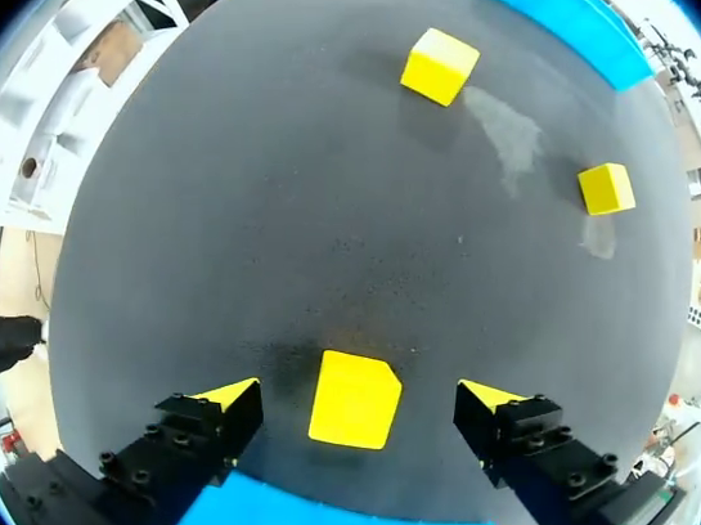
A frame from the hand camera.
From the viewpoint of this photo, the yellow cube near (356, 404) is 8.8 cm away.
The estimated depth of the point at (518, 403) from the camera is 7.2 cm.
From where the picture was taken, the point at (436, 169) is about 12.6 cm away.
Between the point at (287, 423) and the point at (311, 427), the greater distance from the camera belongs to the point at (287, 423).
The point at (162, 341) sits 11.2 cm from the camera.
Looking through the camera, the point at (337, 250) is about 12.0 cm away.
From the viewpoint of this photo, the point at (371, 156) is 12.4 cm away.
As the crow flies, the yellow cube near (356, 404) to the point at (518, 403) is 5.9 cm.
